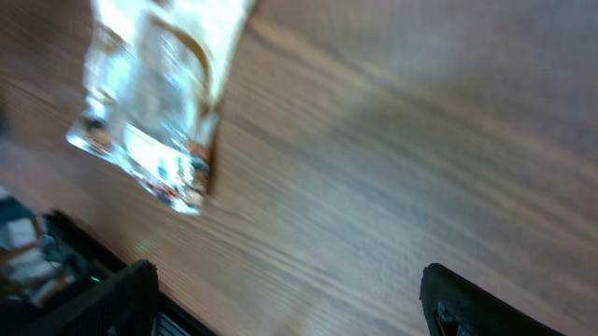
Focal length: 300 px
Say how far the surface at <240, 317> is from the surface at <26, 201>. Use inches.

17.8 in.

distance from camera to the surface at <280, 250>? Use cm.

27.0 cm.

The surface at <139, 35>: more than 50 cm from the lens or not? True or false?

False.

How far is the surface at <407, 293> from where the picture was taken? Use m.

0.224 m.

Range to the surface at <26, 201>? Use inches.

20.3 in.

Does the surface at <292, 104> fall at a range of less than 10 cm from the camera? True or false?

False.

